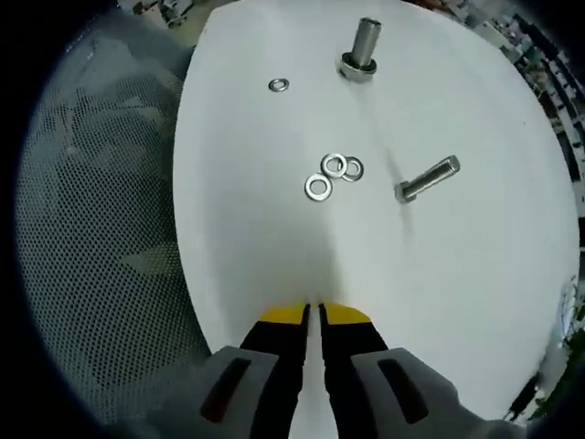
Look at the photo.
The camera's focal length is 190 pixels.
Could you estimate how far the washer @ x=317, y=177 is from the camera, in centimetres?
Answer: 13.7
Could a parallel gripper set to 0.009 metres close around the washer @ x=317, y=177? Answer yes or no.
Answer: no
